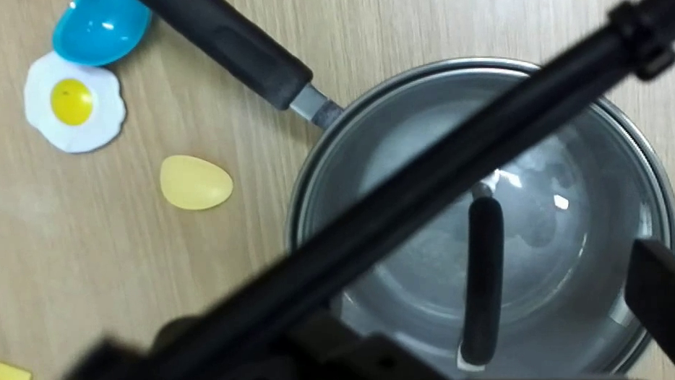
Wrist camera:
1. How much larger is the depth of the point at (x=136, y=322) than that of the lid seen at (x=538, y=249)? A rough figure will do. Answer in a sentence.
Subtracting the depth of the lid seen at (x=538, y=249) from that of the point at (x=136, y=322) gives 7 cm.
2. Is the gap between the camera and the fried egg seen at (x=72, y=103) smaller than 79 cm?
yes
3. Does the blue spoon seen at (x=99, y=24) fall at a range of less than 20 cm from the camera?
no
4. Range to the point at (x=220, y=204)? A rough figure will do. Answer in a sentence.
The range from the camera to the point at (x=220, y=204) is 36 cm.
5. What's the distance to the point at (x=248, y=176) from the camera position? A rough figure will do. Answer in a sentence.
The estimated depth of the point at (x=248, y=176) from the camera is 36 cm.
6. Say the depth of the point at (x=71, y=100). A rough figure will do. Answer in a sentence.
From the lens, the point at (x=71, y=100) is about 36 cm away.
